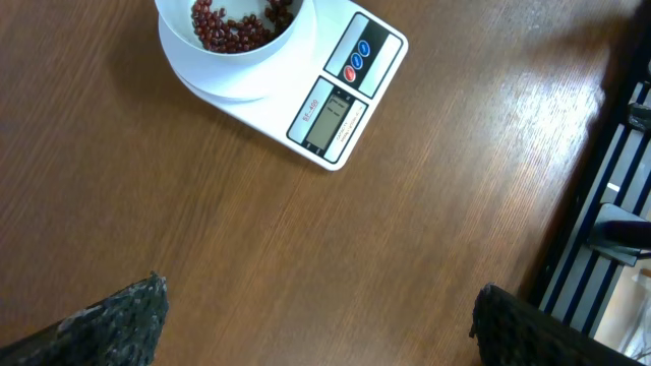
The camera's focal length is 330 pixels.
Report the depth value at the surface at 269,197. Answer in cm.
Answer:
The surface at 269,197 sits about 33.0 centimetres away.
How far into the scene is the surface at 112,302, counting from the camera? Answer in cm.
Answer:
About 7.5 centimetres.
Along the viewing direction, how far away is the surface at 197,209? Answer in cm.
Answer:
It's roughly 32.8 centimetres from the lens.
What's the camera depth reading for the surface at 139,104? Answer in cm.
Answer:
Looks like 33.2 centimetres.
